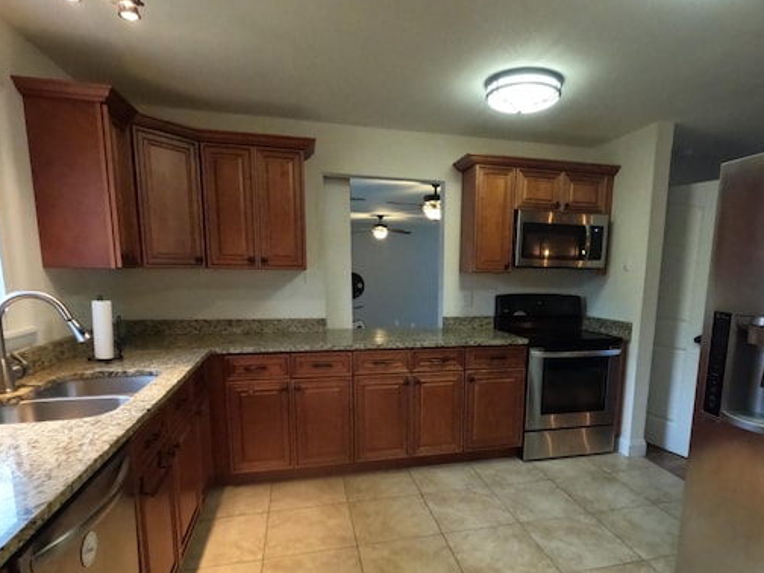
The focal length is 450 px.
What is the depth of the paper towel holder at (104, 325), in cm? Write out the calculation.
Edges: (104, 297), (107, 361)
Actual span ~ 32.7 cm
Apparent span = sqrt((107 - 104)**2 + (361 - 297)**2) = 64 px
Depth = focal length * actual span / apparent span = 450 * 32.7 / 64 = 229.9 cm
